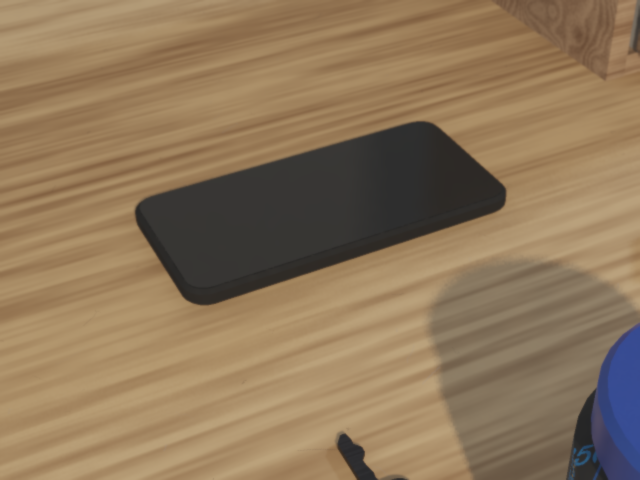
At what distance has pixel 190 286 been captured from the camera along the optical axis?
0.424 metres

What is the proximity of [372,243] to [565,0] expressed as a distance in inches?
7.77

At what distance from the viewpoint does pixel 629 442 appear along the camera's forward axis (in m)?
0.243

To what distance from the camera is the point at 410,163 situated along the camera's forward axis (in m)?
0.486

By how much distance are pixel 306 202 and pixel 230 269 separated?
5.1 cm

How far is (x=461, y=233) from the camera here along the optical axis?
46.0 cm

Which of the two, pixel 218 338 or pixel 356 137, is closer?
pixel 218 338

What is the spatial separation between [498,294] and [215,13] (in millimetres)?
267

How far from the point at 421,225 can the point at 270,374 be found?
96mm

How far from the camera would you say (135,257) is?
17.74 inches

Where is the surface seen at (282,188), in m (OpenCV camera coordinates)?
(-0.015, -0.021, 0.473)

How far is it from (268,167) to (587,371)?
0.536ft

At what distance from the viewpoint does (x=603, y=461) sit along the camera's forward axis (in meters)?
0.254

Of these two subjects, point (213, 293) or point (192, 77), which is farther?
point (192, 77)

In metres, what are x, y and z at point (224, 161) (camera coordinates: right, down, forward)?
(-0.042, -0.035, 0.504)

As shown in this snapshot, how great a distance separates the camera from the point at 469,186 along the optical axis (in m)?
0.472

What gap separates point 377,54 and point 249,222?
0.536 ft

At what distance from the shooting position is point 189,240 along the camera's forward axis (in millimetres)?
445

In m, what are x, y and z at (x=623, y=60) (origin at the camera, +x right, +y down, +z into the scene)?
(0.146, -0.087, 0.553)

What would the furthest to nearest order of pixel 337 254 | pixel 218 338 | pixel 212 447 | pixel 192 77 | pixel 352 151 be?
pixel 192 77
pixel 352 151
pixel 337 254
pixel 218 338
pixel 212 447

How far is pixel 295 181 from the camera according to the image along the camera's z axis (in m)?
0.477

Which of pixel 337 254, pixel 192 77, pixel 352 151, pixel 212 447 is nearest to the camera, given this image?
pixel 212 447
